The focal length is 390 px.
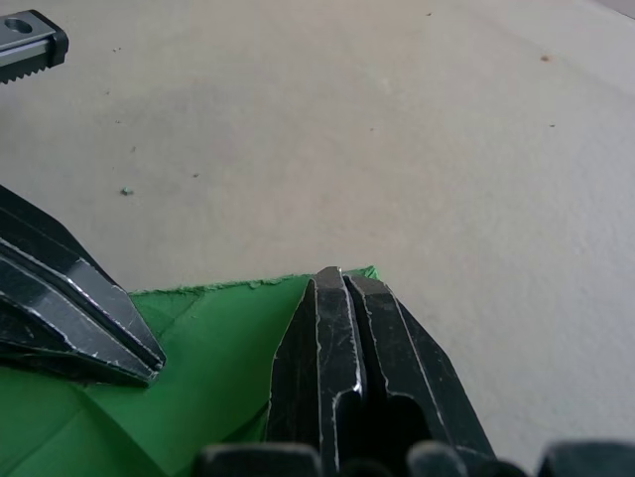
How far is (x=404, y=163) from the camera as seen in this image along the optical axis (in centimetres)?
13.3

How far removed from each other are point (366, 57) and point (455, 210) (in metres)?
0.08

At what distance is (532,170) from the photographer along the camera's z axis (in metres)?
0.13

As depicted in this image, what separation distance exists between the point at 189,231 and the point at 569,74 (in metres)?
0.16

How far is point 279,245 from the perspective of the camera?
4.56 inches

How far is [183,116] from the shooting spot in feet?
0.47

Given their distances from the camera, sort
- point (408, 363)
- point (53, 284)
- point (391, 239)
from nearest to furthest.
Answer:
point (408, 363)
point (53, 284)
point (391, 239)

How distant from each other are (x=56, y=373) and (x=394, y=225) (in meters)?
0.10

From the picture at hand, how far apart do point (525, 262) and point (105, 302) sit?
4.45 inches

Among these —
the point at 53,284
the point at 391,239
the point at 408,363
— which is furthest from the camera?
the point at 391,239

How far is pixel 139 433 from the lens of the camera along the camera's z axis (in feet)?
0.28

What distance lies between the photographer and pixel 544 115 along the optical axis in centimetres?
14.7

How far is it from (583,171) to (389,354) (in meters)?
0.12

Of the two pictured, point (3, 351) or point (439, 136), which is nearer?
point (3, 351)

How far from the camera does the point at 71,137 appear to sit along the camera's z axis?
0.14 meters

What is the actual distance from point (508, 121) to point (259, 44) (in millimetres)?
105

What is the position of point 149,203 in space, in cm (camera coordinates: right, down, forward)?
(-5.4, -1.0, 12.4)

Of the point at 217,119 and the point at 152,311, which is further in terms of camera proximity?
the point at 217,119

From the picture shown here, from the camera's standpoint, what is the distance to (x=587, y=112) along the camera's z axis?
14.8 cm

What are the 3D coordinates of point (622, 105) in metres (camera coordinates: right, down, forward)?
(0.119, -0.051, 0.149)

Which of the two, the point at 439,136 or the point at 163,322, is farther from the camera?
the point at 439,136

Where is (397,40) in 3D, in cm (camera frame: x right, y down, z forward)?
(3.5, -8.5, 16.7)

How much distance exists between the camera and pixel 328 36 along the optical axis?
0.547 ft
